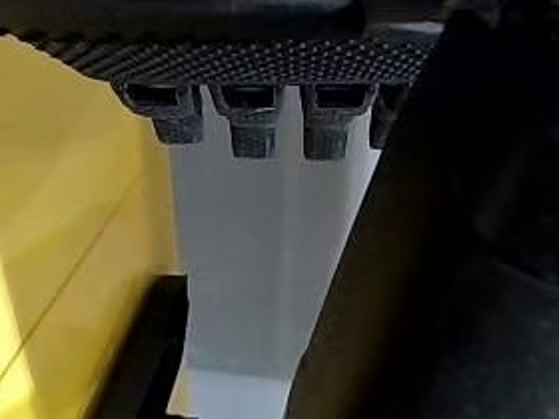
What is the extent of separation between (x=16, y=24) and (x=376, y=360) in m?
0.06

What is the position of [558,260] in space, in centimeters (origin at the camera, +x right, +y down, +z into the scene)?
(2.8, 0.5, 5.9)

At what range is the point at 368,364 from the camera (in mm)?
74

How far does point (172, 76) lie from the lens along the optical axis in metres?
0.09

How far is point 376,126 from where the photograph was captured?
164 millimetres

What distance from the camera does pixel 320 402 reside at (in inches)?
3.20

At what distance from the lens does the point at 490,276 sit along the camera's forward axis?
0.06 meters

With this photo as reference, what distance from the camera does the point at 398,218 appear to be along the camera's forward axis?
69 millimetres

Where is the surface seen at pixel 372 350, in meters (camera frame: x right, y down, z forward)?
(0.011, 0.017, 0.073)

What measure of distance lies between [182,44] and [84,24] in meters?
0.01

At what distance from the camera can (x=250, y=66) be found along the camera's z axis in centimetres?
9.1

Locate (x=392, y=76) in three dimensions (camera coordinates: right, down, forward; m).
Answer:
(0.018, -0.021, 0.094)

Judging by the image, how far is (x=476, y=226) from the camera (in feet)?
0.21

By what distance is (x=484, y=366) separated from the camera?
69mm
